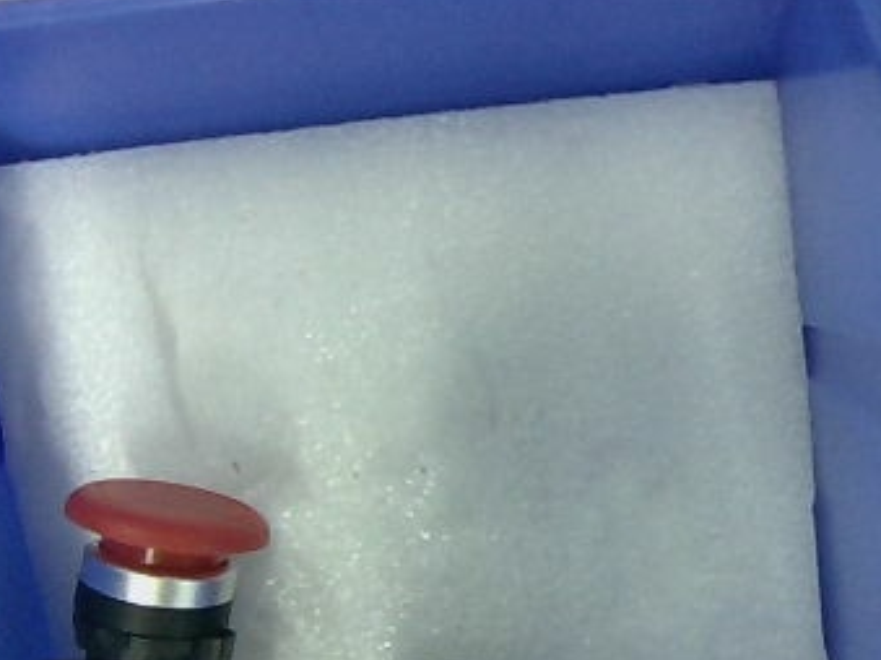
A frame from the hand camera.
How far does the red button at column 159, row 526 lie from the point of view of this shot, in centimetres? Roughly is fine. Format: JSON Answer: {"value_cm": 22}
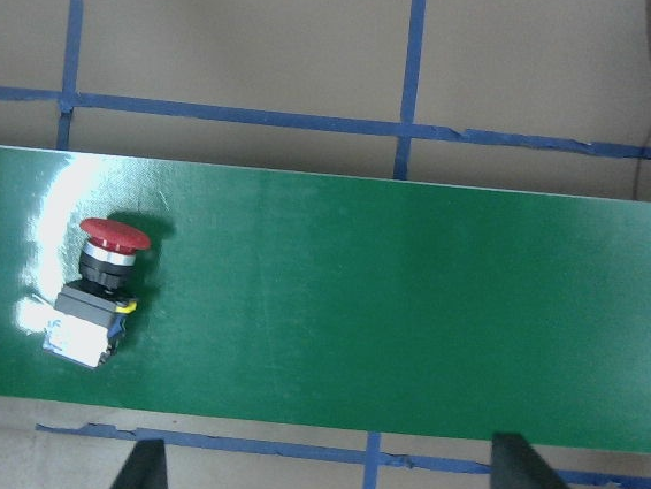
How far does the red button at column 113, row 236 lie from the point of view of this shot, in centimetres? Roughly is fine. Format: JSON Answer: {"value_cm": 30}
